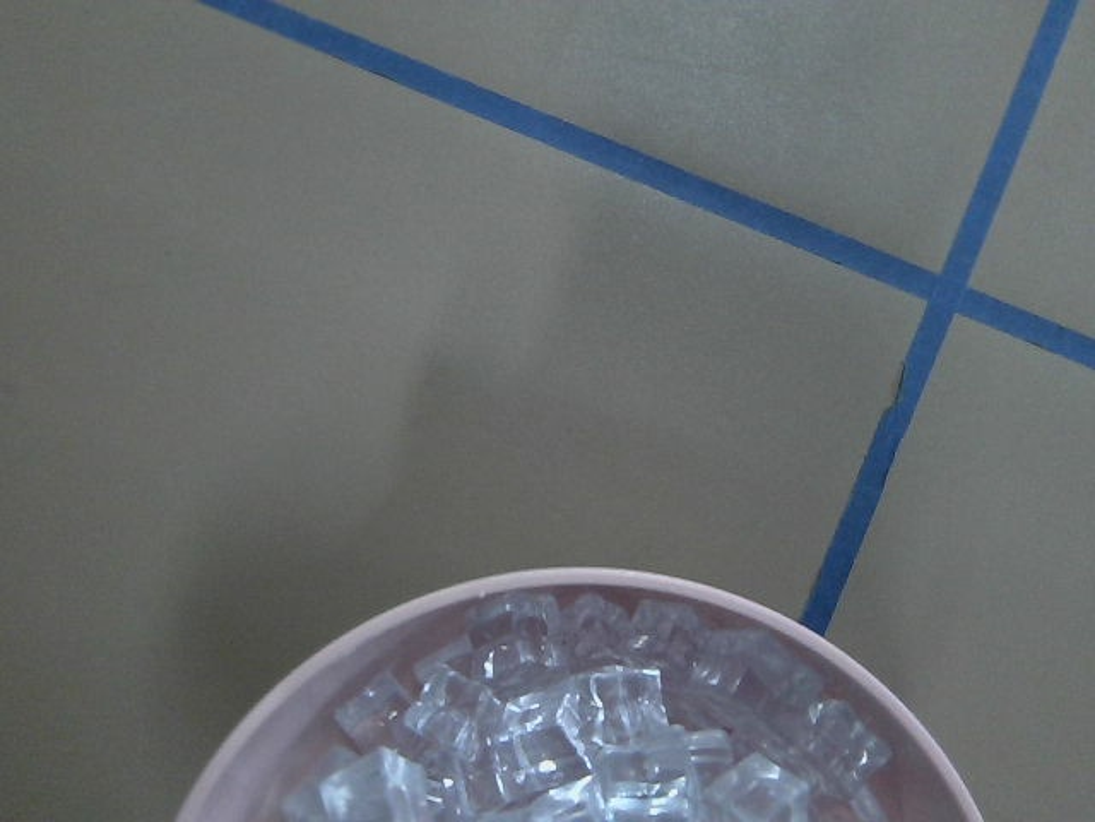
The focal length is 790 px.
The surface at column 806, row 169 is 0.0 cm above the work surface.
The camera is 27.4 cm above the work surface.
